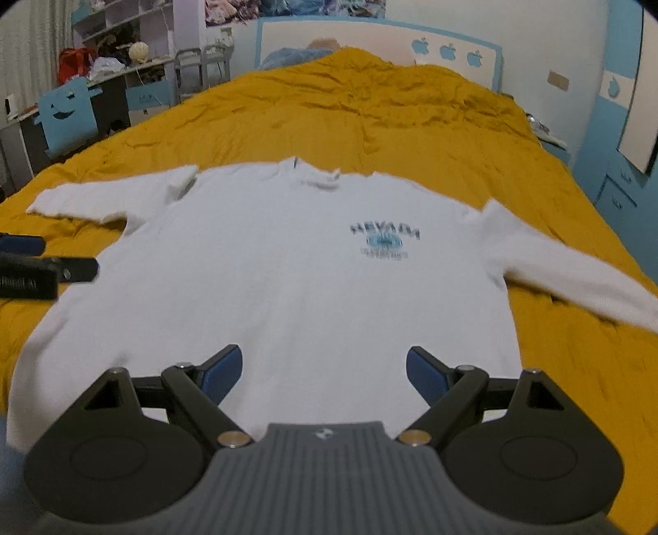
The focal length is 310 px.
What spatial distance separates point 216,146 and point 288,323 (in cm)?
59.7

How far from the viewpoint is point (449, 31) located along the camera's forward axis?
132.9 cm

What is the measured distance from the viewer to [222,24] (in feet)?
5.189

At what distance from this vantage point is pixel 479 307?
293 millimetres

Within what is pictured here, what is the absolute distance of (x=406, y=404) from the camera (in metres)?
0.209

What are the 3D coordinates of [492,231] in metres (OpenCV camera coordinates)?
(0.250, -0.070, 0.412)

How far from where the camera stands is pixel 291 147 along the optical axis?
2.209ft

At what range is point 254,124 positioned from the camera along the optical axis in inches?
32.32

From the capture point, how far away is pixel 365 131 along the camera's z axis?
76.9 cm

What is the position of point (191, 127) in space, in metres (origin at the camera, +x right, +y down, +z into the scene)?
(-0.425, -0.474, 0.824)

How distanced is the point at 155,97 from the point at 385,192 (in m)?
2.049

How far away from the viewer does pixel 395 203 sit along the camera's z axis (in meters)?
0.480

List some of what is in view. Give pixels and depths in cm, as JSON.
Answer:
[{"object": "headboard", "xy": [448, 52], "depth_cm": 140.4}, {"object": "white sweatshirt", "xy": [288, 268], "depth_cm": 33.0}, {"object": "printed chest logo", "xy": [385, 243], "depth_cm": 39.4}, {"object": "yellow bed", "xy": [370, 107], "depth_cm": 104.8}]

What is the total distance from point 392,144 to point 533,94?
1.667 meters

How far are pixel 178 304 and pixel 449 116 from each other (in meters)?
1.148

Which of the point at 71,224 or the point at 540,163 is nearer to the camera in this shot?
the point at 71,224

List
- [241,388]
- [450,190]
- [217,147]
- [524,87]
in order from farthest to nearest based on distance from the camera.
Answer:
[524,87], [217,147], [450,190], [241,388]

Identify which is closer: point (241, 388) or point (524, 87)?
point (241, 388)
